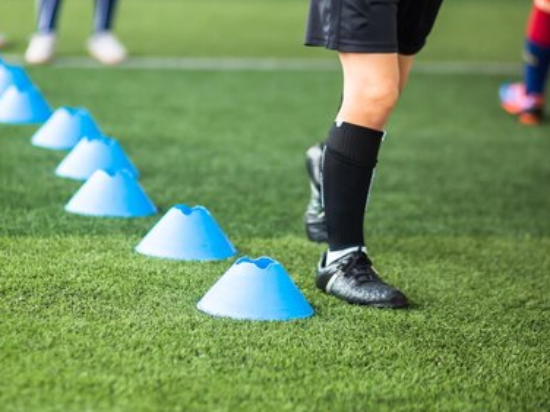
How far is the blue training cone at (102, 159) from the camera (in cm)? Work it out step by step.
Edge pixels: (54, 173), (137, 169)
Physical size ≈ 33.2 cm
Size in the image = √((137 − 54)² + (173 − 169)²) = 83 px
Focal length ≈ 1280 px
Distance from the camera = focal length × physical size / size in the image = 1280 × 33.2 / 83 = 512.0 cm
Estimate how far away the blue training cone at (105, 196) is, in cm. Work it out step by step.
Edge pixels: (64, 207), (156, 209)
Physical size ≈ 32.9 cm
Size in the image = √((156 − 64)² + (209 − 207)²) = 92 px
Distance from the camera = focal length × physical size / size in the image = 1280 × 32.9 / 92 = 457.7 cm
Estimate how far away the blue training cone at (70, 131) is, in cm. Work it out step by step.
Edge pixels: (32, 144), (91, 116)
Physical size ≈ 29.5 cm
Size in the image = √((91 − 32)² + (144 − 116)²) = 65 px
Distance from the camera = focal length × physical size / size in the image = 1280 × 29.5 / 65 = 580.9 cm
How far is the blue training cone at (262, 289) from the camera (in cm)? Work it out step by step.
Edge pixels: (196, 307), (312, 308)
Physical size ≈ 31.6 cm
Size in the image = √((312 − 196)² + (308 − 307)²) = 116 px
Distance from the camera = focal length × physical size / size in the image = 1280 × 31.6 / 116 = 348.7 cm
